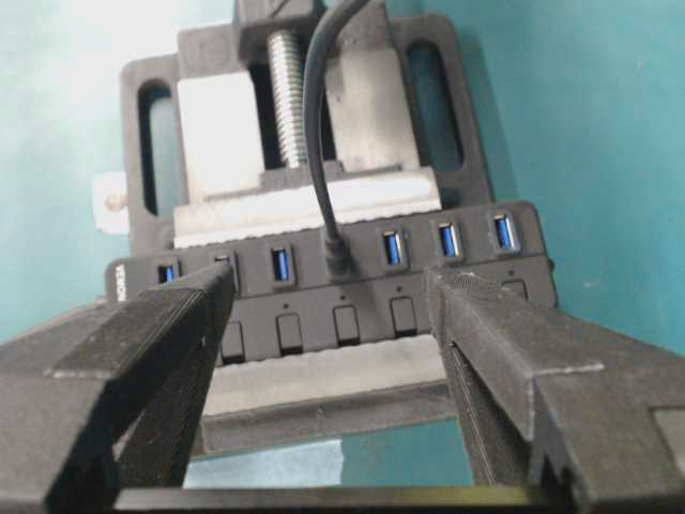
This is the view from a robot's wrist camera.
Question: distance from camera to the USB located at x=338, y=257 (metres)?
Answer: 0.249

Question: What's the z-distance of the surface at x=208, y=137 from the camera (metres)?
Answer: 0.299

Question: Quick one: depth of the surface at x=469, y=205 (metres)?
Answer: 0.307

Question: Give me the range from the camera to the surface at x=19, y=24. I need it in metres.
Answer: 0.352

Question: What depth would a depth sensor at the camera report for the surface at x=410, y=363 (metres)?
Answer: 0.248

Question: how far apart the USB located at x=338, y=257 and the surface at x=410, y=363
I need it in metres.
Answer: 0.046

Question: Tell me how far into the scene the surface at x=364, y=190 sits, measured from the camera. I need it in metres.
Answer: 0.266

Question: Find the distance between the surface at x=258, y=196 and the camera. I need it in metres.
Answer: 0.267

